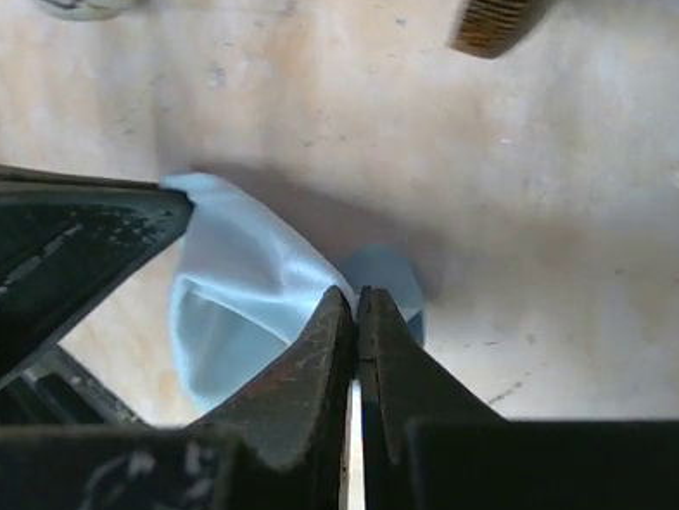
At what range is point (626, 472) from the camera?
0.033 m

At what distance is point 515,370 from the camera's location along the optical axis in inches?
6.13

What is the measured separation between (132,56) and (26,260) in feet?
0.293

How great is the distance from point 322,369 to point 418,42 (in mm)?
88

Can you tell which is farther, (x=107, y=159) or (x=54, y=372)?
(x=54, y=372)

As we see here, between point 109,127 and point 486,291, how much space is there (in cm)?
18.9

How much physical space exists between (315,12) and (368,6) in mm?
20

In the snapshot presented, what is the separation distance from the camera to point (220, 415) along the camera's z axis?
0.271 ft

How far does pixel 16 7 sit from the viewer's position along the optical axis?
327 millimetres

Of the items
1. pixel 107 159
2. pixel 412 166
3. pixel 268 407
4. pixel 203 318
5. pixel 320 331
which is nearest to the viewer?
pixel 268 407

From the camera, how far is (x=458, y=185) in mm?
155

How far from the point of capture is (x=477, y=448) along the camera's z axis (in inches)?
1.34

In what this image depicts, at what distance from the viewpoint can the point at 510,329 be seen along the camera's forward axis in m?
0.154

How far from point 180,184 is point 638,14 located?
0.160 m

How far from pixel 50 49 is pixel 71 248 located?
0.449ft

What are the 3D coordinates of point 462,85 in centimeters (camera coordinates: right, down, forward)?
(2.7, -3.8, 14.8)

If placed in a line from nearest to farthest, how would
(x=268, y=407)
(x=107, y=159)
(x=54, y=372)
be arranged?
(x=268, y=407) → (x=107, y=159) → (x=54, y=372)

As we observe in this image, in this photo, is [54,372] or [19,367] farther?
[54,372]

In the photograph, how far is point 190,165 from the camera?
241 millimetres

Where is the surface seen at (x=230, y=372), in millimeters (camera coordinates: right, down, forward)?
(-37, 39, 235)

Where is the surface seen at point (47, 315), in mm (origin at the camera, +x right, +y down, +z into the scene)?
(-92, 19, 221)

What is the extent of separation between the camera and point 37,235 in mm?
211
